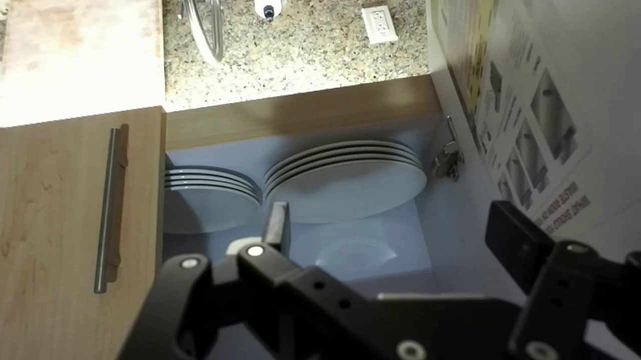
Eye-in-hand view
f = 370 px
The distance between the camera and point (x=428, y=232) comes out to 705mm.
The camera is separated from the plates at (x=346, y=187) by 573mm.
From the lens, point (x=40, y=117) is about 834mm away.
In the depth comparison of point (x=16, y=116) and point (x=141, y=113), the closer one is point (x=141, y=113).
Looking through the camera, point (x=386, y=51) is about 904mm away.
Point (x=553, y=268) appears at a camera distance of 101mm.
Going straight from point (x=16, y=116) to the plates at (x=346, y=187) covers 795mm.
The z-distance from the camera to point (x=362, y=41) is 920mm.
